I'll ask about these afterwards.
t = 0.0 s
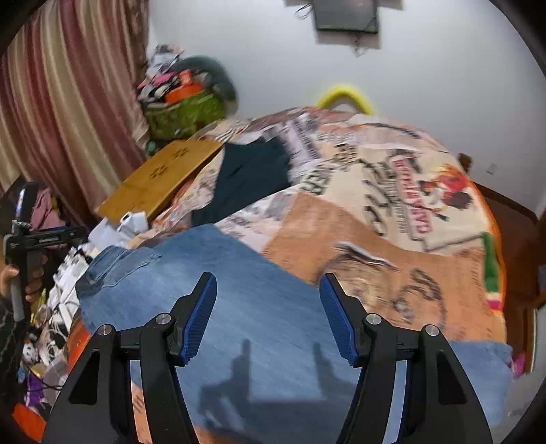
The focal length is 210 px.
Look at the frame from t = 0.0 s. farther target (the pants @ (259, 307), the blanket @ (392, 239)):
blanket
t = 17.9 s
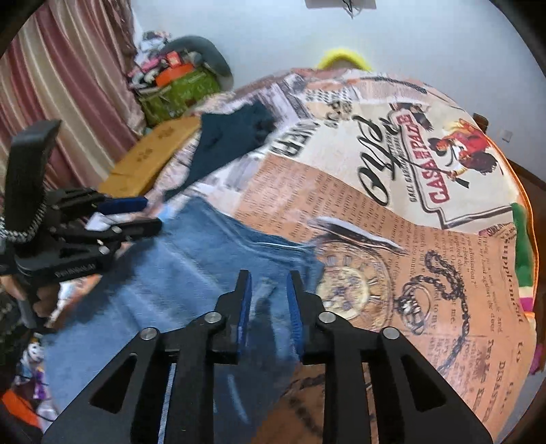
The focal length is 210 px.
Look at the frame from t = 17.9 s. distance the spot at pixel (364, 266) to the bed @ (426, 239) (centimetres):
11.0
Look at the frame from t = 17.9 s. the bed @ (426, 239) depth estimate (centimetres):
22.3
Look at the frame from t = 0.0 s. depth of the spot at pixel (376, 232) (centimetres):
35.4
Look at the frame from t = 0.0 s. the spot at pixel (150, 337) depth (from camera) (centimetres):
6.0
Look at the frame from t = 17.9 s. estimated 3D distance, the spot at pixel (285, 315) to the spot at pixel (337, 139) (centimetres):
27.5
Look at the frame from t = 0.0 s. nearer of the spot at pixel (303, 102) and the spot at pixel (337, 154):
spot at pixel (337, 154)
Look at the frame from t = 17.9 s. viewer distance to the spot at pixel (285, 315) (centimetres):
14.6
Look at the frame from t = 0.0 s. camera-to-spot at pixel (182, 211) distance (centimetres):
51.2
